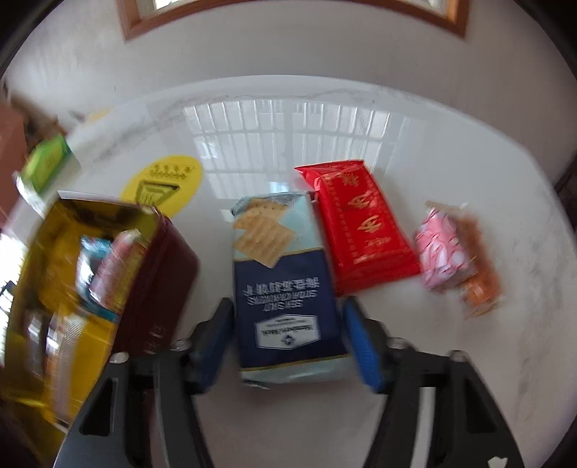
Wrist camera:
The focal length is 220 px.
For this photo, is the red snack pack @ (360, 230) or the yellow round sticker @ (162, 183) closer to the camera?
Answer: That would be the red snack pack.
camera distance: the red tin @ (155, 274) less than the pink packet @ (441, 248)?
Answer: Yes.
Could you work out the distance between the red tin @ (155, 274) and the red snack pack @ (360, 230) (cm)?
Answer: About 11.2 cm.
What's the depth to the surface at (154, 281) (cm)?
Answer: The depth is 8.6 cm.
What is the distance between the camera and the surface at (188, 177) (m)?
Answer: Its depth is about 0.180 m.
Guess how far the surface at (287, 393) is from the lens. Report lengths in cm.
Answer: It's about 9.7 cm away.
